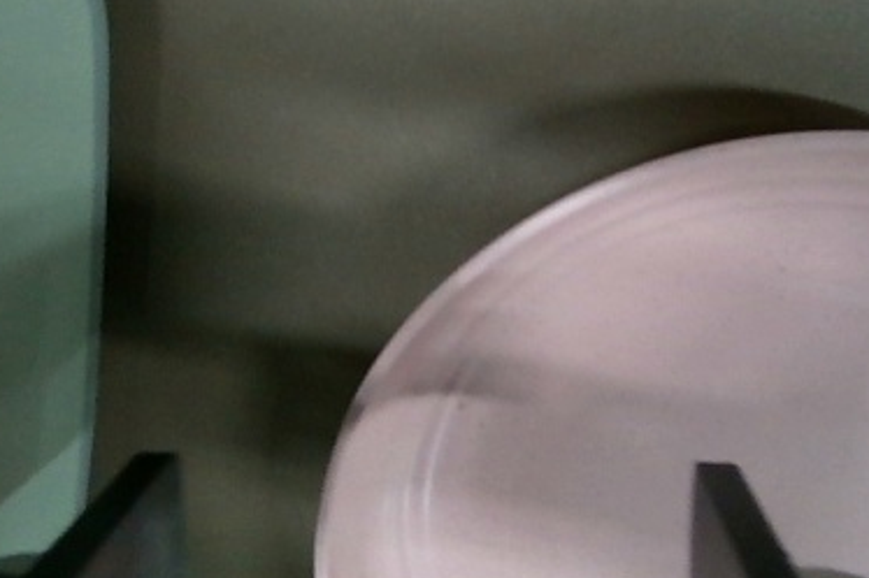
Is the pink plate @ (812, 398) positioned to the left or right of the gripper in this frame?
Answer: My answer: right.
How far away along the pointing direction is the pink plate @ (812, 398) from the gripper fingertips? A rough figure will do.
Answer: 3 centimetres.
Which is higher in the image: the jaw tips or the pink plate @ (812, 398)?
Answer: The pink plate @ (812, 398) is higher in the image.
